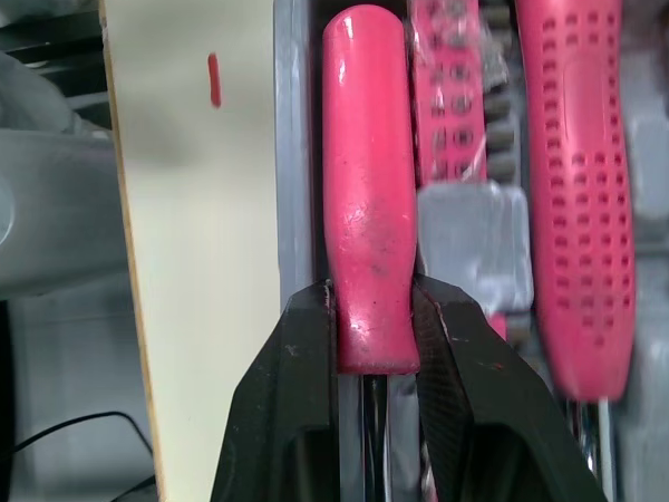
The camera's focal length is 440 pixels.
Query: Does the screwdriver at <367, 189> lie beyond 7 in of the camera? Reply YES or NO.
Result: NO
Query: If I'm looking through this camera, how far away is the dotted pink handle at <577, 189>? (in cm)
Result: The range from the camera to the dotted pink handle at <577, 189> is 10.0 cm.
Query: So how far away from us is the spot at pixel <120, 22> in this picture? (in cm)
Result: The distance between the lens and the spot at pixel <120, 22> is 13.9 cm.
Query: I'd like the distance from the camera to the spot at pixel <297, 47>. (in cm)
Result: The distance between the lens and the spot at pixel <297, 47> is 10.6 cm.
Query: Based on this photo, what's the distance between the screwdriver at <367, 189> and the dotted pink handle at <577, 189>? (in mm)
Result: The screwdriver at <367, 189> and the dotted pink handle at <577, 189> sit about 49 mm from each other.
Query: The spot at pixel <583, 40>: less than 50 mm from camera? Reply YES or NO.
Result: NO
